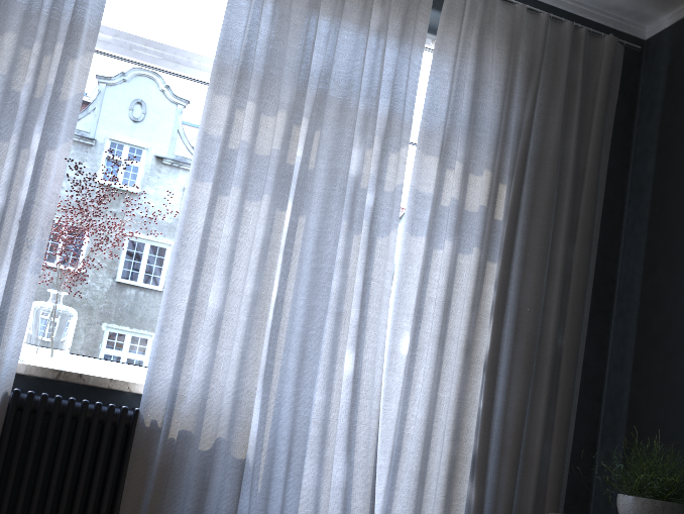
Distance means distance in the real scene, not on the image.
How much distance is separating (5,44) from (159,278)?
1.05 meters

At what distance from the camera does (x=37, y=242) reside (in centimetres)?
325

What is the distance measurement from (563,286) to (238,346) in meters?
1.44

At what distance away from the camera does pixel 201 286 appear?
336 cm

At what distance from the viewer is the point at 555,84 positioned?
403cm

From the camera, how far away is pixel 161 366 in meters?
3.32

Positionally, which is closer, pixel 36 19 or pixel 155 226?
pixel 36 19

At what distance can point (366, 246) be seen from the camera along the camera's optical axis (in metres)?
3.63

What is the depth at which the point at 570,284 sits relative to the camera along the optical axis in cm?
388

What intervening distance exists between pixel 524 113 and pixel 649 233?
809 mm

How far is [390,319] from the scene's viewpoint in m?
3.63

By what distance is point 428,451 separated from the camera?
11.7 ft

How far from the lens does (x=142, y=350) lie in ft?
12.1

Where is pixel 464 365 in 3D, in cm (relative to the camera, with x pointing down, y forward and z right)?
(45, 369, 51)

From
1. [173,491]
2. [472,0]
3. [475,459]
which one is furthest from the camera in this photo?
[472,0]

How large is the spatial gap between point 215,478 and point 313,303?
75cm

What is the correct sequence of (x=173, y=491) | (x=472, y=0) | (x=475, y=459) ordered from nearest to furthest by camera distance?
1. (x=173, y=491)
2. (x=475, y=459)
3. (x=472, y=0)

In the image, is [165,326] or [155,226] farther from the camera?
[155,226]

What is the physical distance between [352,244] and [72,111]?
1.15 m

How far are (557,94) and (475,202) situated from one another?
0.68 meters

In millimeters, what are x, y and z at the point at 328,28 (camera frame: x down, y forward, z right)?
(-936, 3720, -53)

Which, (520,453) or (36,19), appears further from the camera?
(520,453)

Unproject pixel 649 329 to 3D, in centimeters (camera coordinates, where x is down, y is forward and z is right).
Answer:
(32, 388, 136)
